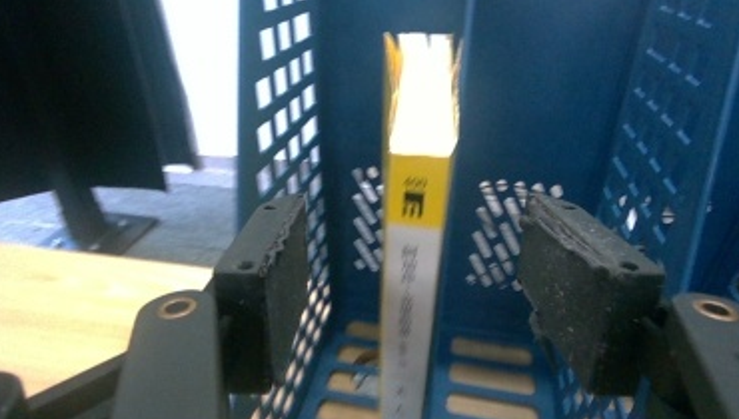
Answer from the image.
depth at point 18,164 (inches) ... 51.5
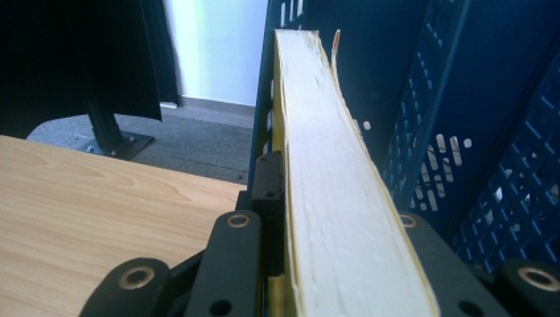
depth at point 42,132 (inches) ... 63.7
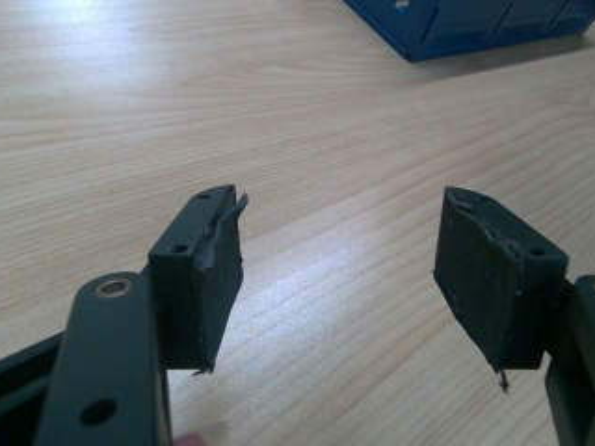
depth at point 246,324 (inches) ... 6.0
